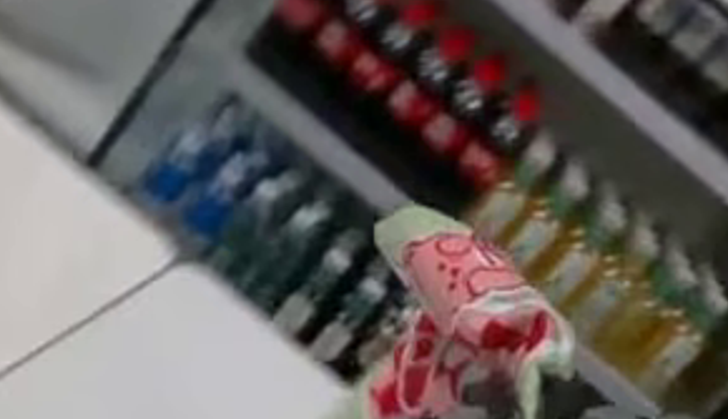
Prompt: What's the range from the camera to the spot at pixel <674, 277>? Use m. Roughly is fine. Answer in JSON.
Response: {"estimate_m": 1.3}

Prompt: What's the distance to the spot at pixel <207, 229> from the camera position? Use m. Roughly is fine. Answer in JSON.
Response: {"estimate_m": 1.3}

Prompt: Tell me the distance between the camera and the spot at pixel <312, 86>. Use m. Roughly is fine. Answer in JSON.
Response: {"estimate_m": 1.3}

